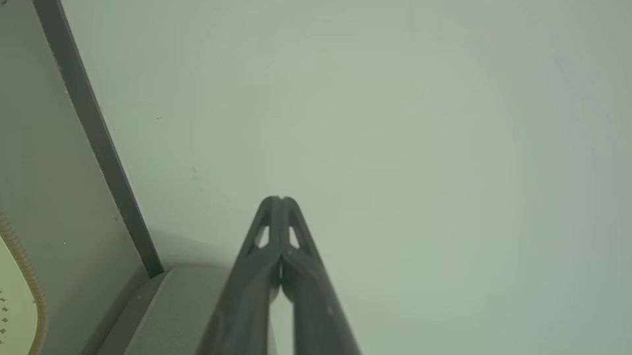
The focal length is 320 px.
### Is the point at (495,331) at a shallower depth than the point at (595,174)?
No.

### Camera distance of the point at (601,99)? No need to be exact.
57 cm.

### how far is it the point at (559,35) to the point at (398,18)
No need to be exact.
24 cm.

